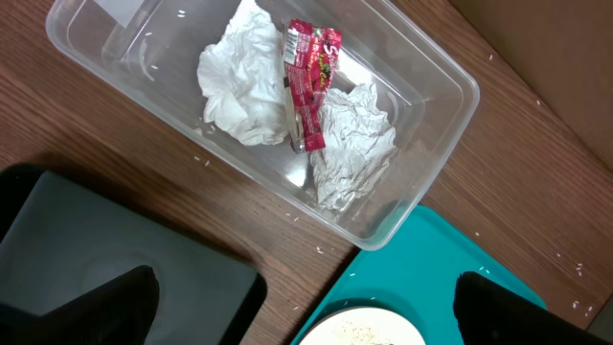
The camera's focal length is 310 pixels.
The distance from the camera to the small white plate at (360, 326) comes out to 390 mm.
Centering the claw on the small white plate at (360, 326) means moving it 67 mm right and 272 mm down.
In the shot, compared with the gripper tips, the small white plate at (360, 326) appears lower.
